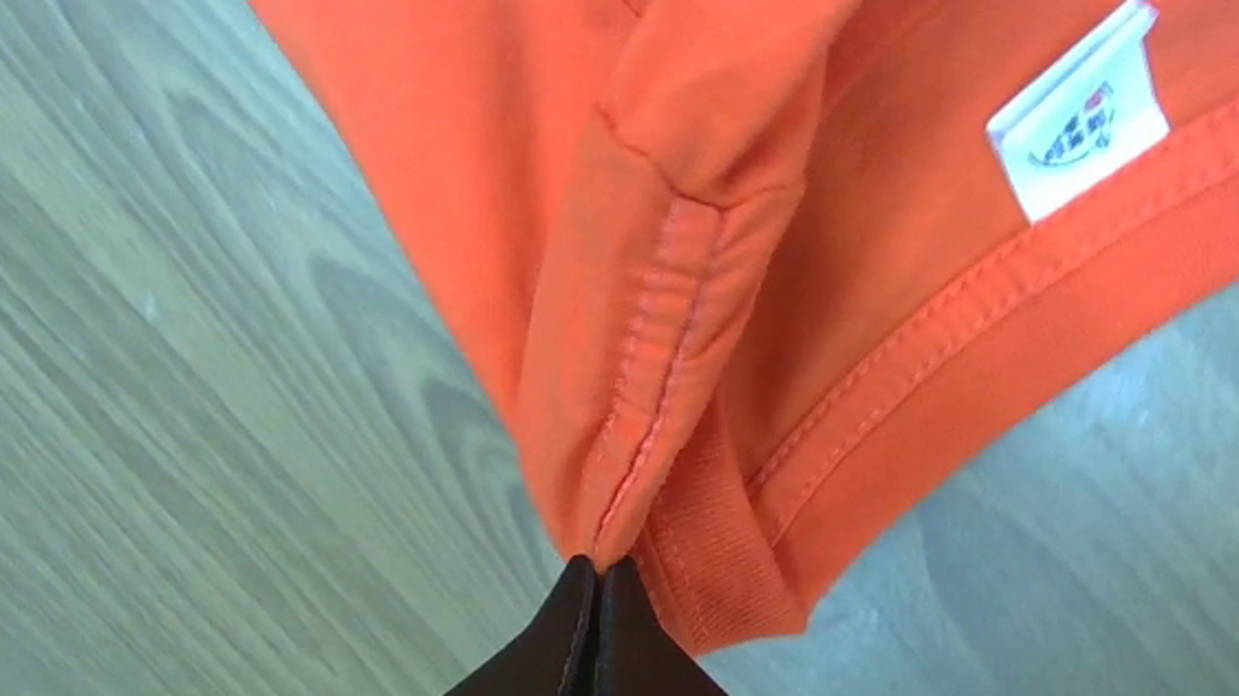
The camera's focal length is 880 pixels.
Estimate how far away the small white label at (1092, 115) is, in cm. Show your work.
Real span ~ 2.1 cm
Edges: (1051, 68), (1130, 160)
Apparent span = sqrt((1130 - 1051)**2 + (160 - 68)**2) = 121 px
Distance from the camera = focal length * real span / apparent span = 880 * 2.1 / 121 = 15.3 cm
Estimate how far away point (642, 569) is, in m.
0.155
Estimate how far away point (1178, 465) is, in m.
0.164
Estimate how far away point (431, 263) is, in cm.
17.3
